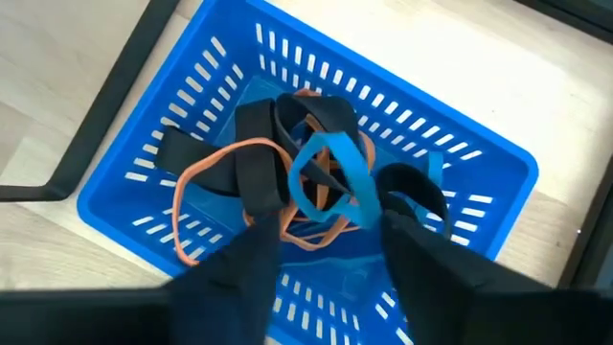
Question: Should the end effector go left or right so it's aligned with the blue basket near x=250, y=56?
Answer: left

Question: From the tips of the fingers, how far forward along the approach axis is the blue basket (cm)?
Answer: 7.8

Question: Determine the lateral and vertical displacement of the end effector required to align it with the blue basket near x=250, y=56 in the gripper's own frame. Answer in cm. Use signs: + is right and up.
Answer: -4.0, 5.5

